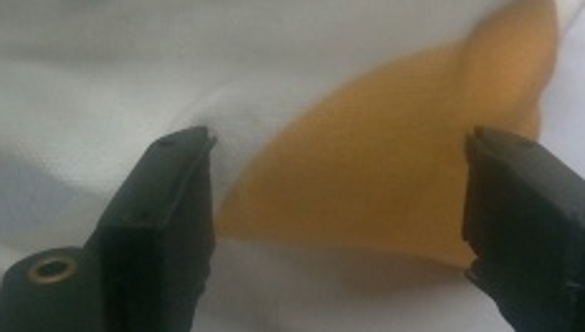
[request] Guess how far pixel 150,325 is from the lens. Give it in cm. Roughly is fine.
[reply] About 7 cm
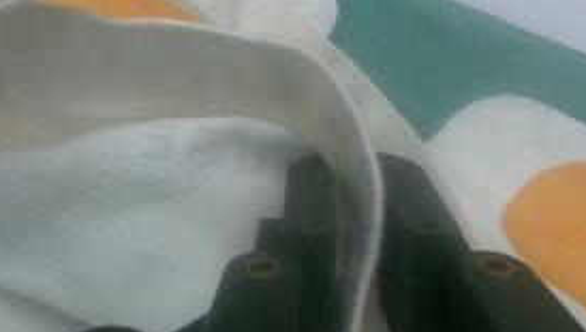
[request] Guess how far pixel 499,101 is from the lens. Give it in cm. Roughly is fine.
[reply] About 16 cm
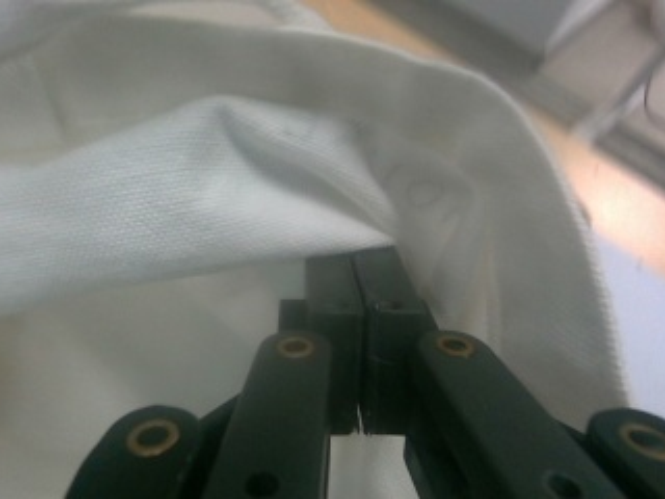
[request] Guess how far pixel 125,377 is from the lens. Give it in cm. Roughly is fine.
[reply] About 19 cm
